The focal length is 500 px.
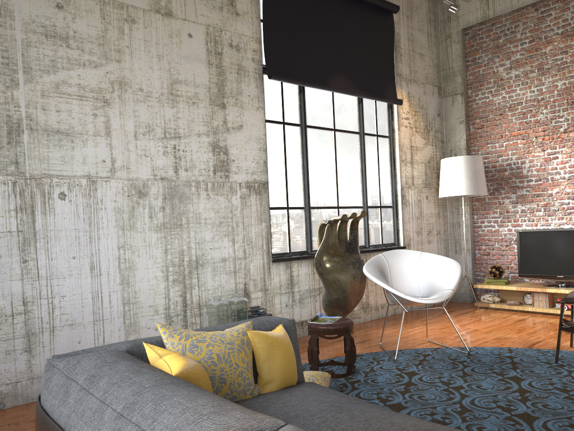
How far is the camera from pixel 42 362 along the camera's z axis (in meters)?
4.14

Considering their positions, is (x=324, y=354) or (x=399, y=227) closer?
(x=324, y=354)

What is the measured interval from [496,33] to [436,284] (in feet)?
15.0

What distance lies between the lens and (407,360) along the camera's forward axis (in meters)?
4.76

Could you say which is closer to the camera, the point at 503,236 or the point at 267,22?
the point at 267,22

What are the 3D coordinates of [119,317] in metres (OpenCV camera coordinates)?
(-1.54, 0.79, 4.57)

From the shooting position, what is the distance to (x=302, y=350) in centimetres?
537

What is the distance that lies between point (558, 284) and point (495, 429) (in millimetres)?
4648

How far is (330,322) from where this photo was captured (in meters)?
4.37

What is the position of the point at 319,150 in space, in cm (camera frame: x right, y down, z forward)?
(42, -106, 645)

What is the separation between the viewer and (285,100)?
6.09 meters

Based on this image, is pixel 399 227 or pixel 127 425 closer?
pixel 127 425

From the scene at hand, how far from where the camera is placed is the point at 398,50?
744 cm

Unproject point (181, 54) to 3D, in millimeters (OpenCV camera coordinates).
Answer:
(-1072, -1802, 5068)

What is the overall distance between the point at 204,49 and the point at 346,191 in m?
2.65

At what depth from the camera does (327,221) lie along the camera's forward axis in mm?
5512

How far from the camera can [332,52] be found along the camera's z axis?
21.3 ft

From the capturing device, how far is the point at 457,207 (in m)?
8.06

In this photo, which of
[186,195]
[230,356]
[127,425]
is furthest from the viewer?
[186,195]

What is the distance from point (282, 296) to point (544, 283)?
13.0ft

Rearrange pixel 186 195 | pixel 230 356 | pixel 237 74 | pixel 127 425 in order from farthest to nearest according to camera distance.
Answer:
pixel 237 74 → pixel 186 195 → pixel 230 356 → pixel 127 425

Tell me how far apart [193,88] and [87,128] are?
4.01 feet

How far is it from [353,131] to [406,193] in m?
1.33
